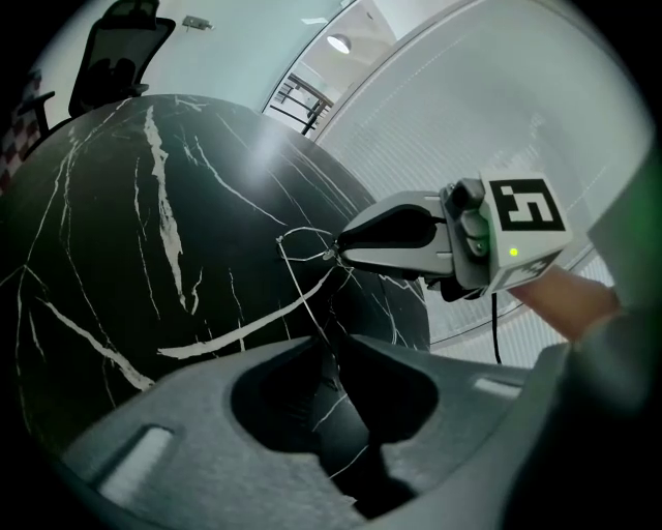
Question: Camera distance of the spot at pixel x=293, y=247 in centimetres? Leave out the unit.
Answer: 17.1

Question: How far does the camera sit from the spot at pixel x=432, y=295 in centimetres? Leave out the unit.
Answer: 52.0

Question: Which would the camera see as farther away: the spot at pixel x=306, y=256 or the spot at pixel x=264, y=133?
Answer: spot at pixel x=264, y=133

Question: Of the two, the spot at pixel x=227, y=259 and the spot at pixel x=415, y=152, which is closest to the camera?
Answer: spot at pixel x=227, y=259

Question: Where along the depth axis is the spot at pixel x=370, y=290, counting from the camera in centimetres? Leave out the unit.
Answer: 22.4

